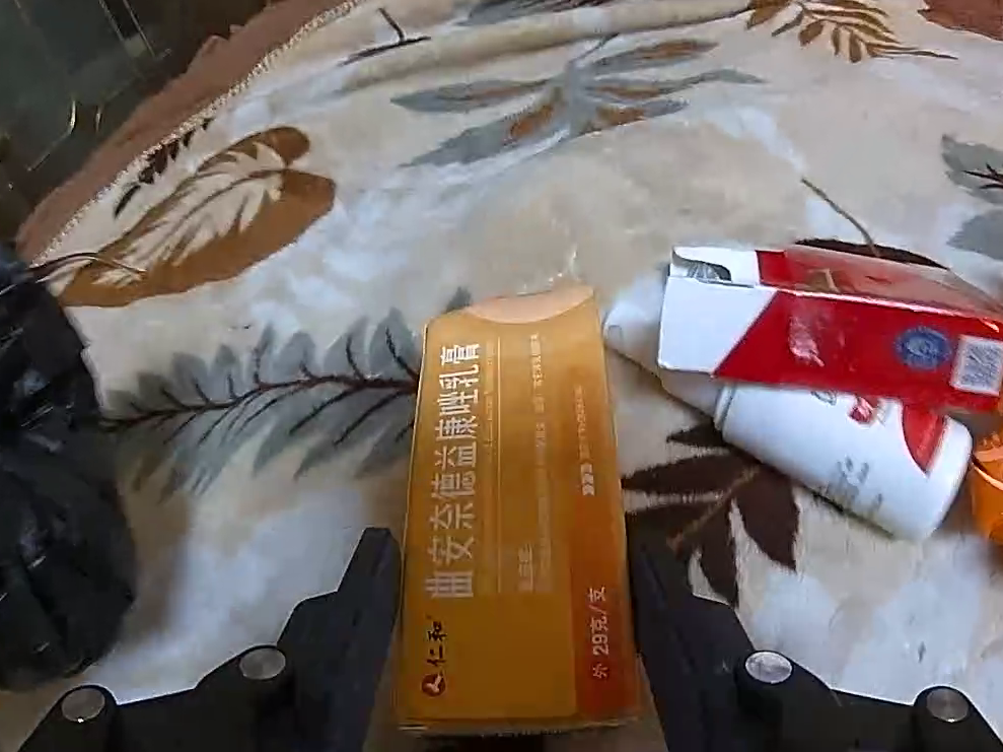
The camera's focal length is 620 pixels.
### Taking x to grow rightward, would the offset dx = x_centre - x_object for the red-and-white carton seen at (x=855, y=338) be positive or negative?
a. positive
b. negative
b. negative

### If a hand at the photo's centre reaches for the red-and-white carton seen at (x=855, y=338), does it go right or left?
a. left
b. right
b. right

